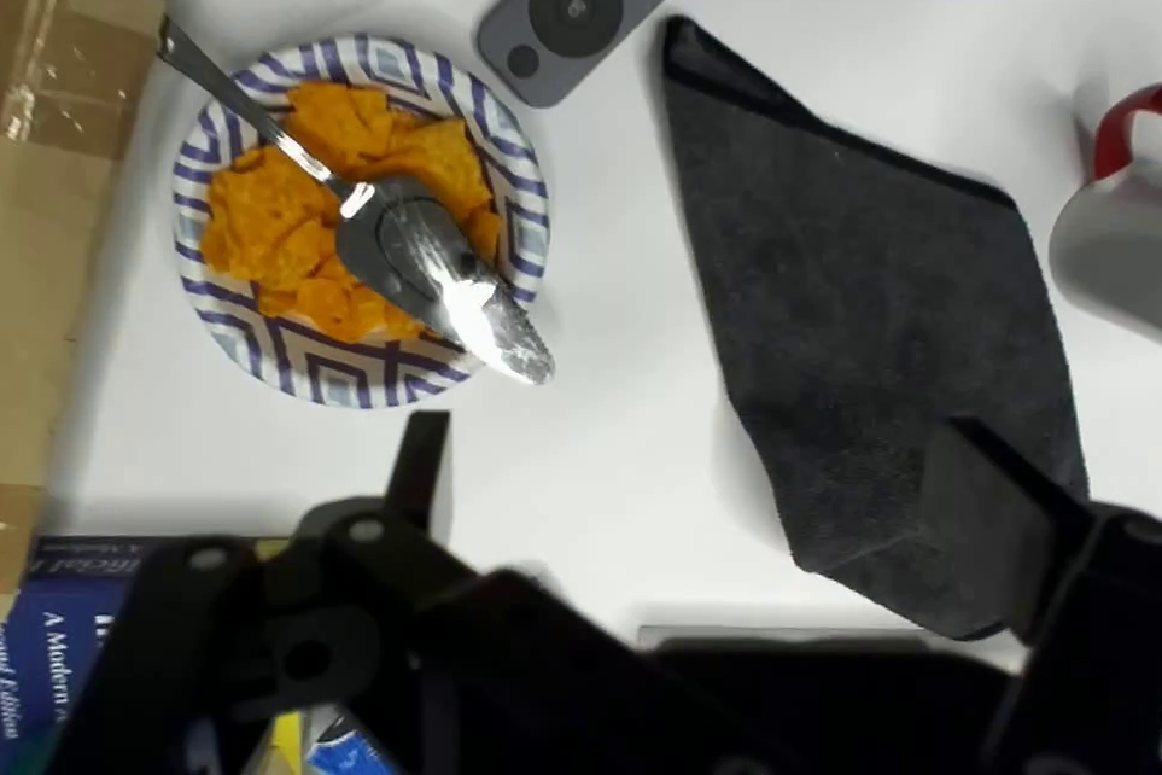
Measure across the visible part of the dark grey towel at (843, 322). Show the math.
True span: about 14.7 cm
Opposite edges: (718, 356), (1039, 271)
Span in the image = sqrt((1039 - 718)^2 + (356 - 271)^2) = 332 px
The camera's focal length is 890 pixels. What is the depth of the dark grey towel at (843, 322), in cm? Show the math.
Depth = focal length * true span / span in the image = 890 * 14.7 / 332 = 39.4 cm
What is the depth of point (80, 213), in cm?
32.8
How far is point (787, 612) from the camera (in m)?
0.457
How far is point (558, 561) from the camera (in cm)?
43.7
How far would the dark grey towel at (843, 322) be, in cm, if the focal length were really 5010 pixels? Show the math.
Depth = focal length * true span / span in the image = 5010 * 14.7 / 332 = 221.8 cm
